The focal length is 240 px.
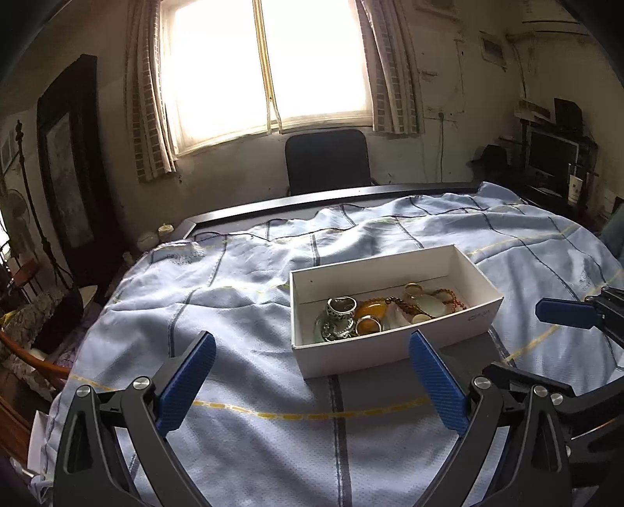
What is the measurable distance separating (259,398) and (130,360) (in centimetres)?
15.9

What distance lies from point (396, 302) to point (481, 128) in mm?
1662

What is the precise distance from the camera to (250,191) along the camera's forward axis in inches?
49.48

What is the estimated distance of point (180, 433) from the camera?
0.457ft

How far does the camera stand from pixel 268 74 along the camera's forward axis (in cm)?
91.9

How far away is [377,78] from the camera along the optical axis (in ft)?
2.89

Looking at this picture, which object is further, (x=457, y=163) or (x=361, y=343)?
(x=457, y=163)

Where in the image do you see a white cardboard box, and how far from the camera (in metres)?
(390, 353), 0.175 metres

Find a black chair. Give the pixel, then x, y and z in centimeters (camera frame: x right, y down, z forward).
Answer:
[327, 160], at (7.5, -54.0, 114.3)

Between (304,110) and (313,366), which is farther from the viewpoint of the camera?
(304,110)

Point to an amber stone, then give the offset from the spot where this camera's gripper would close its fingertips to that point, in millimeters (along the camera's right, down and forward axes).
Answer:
[371,307], offset (54, 4, 86)

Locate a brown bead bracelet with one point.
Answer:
[452,300]

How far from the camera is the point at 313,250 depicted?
36.8cm

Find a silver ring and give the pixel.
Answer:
(342, 304)

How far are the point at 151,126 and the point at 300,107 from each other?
0.78 metres

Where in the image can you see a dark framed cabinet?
(66, 167)

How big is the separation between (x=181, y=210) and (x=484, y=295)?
145.8cm

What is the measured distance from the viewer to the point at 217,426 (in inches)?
5.74

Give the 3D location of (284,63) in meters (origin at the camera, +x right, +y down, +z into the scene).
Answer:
(-0.148, -1.043, 0.907)

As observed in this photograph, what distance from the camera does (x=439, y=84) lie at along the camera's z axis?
0.97 m

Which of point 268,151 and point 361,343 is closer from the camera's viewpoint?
point 361,343

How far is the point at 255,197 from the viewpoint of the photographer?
50.23 inches

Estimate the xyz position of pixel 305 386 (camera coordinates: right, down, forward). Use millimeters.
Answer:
(-6, 96, 176)
